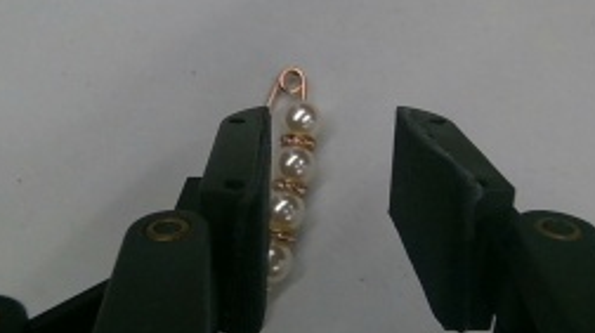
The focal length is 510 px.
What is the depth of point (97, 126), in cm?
15.3
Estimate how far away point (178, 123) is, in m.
0.15
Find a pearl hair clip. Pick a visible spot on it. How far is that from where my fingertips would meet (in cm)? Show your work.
Where the fingertips would meet: at (343, 156), depth ≈ 11.2 cm
Pearl hair clip: at (296, 161), depth ≈ 14.7 cm
Forward = object depth − fingertip depth = 14.7 − 11.2 = 3.5 cm
Right of the fingertips ≈ -1.0 cm
Down from the fingertips ≈ 0.2 cm
Total distance = √(forward² + right² + down²) = √(3.5² + (-1.0)² + 0.2²) = 3.6 cm
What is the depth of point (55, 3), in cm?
16.3
